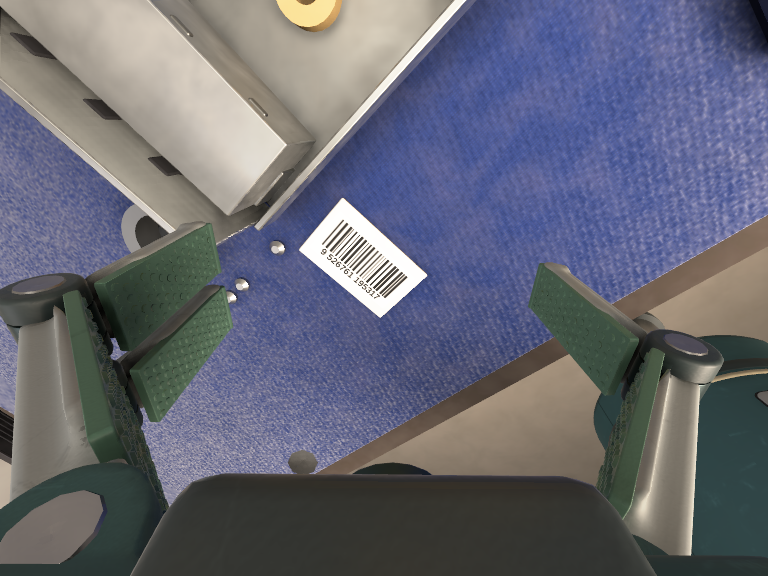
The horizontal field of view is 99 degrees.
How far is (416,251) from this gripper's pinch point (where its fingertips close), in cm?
23.5

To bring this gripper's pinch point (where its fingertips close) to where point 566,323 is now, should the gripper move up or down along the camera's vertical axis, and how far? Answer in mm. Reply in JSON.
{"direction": "down", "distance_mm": 19}

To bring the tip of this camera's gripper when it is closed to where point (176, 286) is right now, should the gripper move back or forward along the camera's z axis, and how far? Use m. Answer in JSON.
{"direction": "back", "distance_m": 0.041}

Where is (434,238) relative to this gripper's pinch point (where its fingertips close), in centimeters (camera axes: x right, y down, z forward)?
(6.3, -5.6, 21.8)

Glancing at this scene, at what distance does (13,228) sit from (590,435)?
1981 mm

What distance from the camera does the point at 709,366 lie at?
0.328ft

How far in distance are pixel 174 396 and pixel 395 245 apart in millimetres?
300

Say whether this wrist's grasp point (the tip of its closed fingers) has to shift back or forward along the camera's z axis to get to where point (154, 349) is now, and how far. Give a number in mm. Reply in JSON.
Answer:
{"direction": "back", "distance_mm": 50}

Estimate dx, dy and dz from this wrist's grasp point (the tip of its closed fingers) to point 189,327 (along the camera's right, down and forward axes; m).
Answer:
(-0.083, 0.021, -0.031)

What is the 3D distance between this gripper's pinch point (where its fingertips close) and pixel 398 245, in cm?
23.3

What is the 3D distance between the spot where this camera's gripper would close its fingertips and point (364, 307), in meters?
0.274

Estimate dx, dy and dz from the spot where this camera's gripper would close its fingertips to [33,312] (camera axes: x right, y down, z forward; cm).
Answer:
(-9.3, 1.0, -8.6)

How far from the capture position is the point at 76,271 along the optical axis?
473mm

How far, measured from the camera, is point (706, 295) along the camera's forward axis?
3.886 feet

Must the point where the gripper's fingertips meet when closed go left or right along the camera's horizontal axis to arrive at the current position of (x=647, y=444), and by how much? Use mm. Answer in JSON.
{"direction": "right", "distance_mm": 62}

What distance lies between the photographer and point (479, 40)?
12.05 inches

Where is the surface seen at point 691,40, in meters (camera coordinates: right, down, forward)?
(0.270, -0.218, 0.290)

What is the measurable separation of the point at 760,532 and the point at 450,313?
1.145 feet

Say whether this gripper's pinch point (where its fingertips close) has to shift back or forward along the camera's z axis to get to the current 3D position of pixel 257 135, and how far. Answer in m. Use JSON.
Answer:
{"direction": "forward", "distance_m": 0.094}

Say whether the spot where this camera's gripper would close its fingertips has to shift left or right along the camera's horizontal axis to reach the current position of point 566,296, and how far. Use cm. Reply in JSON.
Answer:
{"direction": "right", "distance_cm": 8.4}
